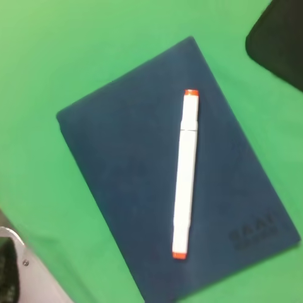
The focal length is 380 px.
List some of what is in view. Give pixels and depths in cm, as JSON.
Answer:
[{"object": "pen", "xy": [185, 173], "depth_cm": 37.1}]

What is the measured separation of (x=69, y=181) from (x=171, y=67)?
15.6 centimetres

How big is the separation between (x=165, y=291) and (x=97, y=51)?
247mm

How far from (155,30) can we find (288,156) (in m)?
0.181

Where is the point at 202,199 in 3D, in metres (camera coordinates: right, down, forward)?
(0.050, 0.047, 0.371)

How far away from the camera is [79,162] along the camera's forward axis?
0.394m

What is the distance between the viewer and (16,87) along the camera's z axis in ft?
1.329

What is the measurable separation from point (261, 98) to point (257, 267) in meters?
0.163

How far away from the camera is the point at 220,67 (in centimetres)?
38.0

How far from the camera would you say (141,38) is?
1.279 ft

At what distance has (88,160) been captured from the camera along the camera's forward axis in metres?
0.392

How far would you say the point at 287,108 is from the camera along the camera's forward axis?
372mm

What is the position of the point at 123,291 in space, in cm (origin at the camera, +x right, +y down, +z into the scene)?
(-2.7, 13.9, 38.5)

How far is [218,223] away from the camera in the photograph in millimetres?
368

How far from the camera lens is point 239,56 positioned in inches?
14.89
